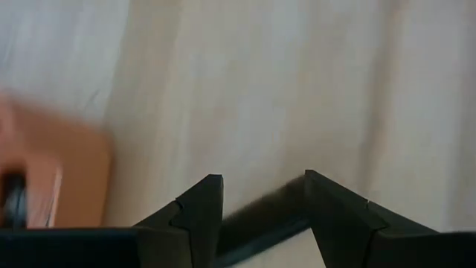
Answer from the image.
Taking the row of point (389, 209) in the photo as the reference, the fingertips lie above it.
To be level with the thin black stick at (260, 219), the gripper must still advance 1.2 inches.
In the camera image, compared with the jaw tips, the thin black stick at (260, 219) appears lower.
